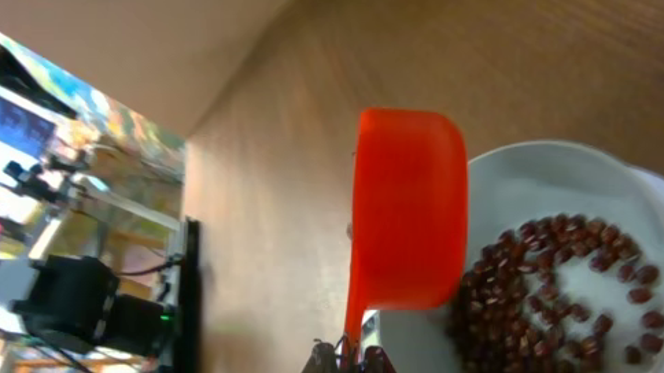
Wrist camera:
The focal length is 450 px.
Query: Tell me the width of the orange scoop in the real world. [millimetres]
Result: 25 mm.
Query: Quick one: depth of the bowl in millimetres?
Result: 188 mm.
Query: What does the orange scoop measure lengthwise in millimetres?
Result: 49 mm.
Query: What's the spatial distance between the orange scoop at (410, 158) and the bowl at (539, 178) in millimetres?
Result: 107 mm.
